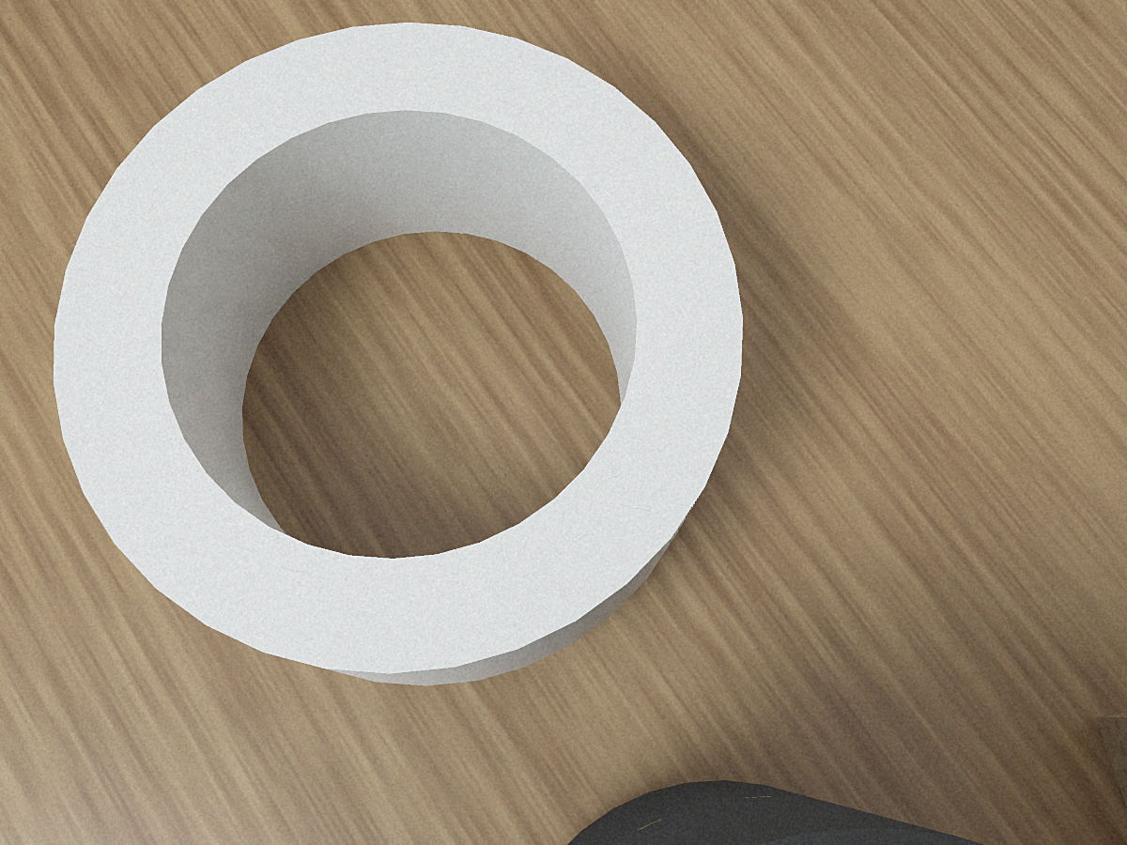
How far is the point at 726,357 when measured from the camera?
0.588ft

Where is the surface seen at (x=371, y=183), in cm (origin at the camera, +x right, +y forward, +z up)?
(-3.6, 21.3, 4.5)

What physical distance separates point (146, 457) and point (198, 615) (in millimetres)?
26

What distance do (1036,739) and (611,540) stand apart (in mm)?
99

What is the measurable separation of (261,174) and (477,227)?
5.2cm

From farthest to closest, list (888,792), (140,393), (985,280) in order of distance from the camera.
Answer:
(985,280) → (888,792) → (140,393)

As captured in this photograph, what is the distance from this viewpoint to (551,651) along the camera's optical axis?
0.206 metres

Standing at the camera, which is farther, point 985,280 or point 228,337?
point 985,280

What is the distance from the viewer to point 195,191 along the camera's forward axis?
0.186 m

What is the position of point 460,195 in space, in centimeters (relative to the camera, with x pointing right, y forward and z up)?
(-2.0, 22.0, 4.4)

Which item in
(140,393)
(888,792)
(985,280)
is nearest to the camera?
(140,393)

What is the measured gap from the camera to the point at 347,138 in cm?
19.6

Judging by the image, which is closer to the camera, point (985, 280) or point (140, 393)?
point (140, 393)

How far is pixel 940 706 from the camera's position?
21.2 cm

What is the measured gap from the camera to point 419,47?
19.4cm

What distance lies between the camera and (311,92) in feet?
0.627

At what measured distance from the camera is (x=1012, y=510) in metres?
0.222

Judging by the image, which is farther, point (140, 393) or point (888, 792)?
point (888, 792)

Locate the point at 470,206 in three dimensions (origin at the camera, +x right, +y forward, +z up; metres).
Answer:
(-0.018, 0.223, 0.043)

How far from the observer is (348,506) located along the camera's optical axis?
0.221 m

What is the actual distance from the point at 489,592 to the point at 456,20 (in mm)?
141

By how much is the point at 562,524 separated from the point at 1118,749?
0.115 meters
